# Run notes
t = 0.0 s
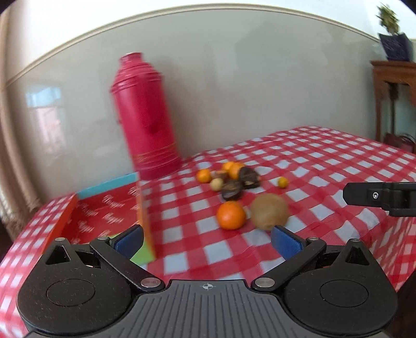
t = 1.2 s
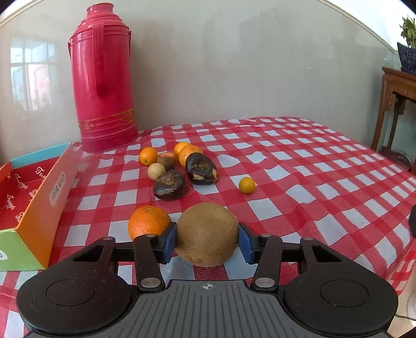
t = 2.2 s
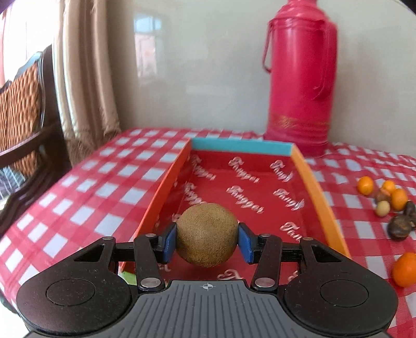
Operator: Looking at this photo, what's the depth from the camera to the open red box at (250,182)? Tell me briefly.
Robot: Roughly 11.3 inches.
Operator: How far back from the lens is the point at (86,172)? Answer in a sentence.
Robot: Its depth is about 12.9 inches.
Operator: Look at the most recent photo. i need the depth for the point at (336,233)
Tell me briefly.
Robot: About 5.2 inches from the camera.
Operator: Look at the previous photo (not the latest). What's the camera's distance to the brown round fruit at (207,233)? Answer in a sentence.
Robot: The camera is 5.0 inches from the brown round fruit at (207,233).
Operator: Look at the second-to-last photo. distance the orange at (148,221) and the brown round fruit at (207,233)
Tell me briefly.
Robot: Roughly 2.2 inches in a straight line.
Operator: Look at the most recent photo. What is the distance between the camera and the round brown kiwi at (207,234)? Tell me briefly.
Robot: 5.0 inches or so.
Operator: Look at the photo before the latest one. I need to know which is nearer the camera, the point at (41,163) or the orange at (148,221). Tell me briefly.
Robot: The orange at (148,221), it seems.
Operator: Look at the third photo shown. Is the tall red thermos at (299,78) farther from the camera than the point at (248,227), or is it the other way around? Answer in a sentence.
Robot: The tall red thermos at (299,78) is farther.
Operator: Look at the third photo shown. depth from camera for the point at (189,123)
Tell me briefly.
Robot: Close to 21.2 inches.
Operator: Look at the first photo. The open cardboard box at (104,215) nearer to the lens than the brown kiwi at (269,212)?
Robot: no
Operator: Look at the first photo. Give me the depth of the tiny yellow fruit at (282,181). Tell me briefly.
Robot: Roughly 13.0 inches from the viewpoint.
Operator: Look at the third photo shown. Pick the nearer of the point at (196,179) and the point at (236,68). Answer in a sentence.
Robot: Pretty sure it's the point at (196,179).
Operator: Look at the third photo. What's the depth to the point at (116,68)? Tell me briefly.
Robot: Around 19.3 inches.
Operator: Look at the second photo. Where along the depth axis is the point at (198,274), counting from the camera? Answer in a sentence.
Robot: It's 5.6 inches away.
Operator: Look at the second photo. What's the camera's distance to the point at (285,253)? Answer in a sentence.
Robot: It's roughly 3.5 inches from the lens.
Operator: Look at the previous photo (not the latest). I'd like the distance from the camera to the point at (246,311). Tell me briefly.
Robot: Close to 1.9 inches.
